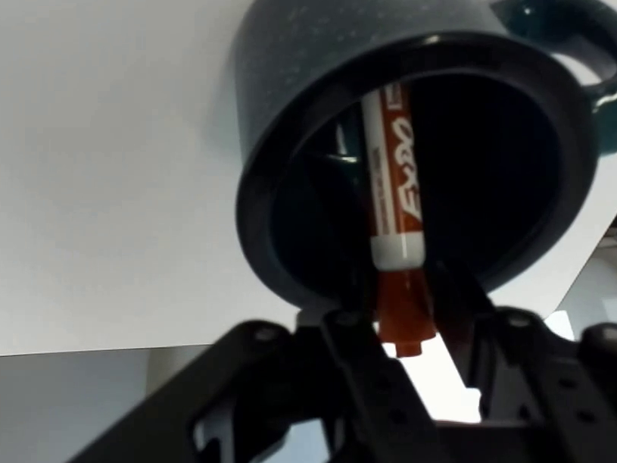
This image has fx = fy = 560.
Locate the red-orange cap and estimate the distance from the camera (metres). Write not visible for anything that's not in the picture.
(403,303), 0.168 meters
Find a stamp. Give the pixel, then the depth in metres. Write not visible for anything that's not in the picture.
not visible
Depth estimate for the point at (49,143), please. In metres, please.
0.218 meters
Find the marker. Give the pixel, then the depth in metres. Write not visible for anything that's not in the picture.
(397,215), 0.165 meters
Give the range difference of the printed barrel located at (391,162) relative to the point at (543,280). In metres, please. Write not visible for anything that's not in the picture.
-0.160 meters
